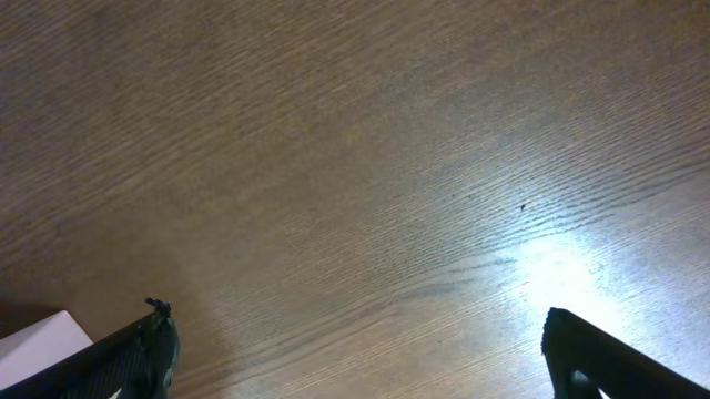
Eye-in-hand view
sensor-to-point (115, 264) distance - 25.6 cm
camera depth of point (371, 84) - 22.7 cm
point (596, 310) z distance from camera - 28.2 cm
d(point (371, 84), point (327, 316)) - 17.1 cm
point (327, 316) depth from viewpoint - 27.4 cm
